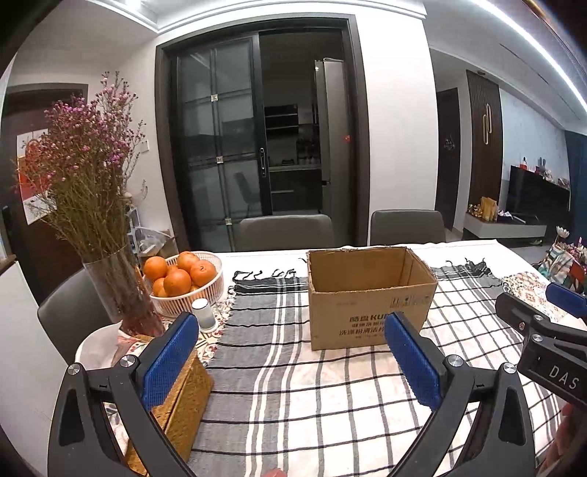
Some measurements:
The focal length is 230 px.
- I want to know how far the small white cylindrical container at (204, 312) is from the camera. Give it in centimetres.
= 45.5
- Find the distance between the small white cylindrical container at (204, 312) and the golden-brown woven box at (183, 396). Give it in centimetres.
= 22.5
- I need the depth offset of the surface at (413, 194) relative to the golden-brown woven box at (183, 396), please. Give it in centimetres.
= 127.3
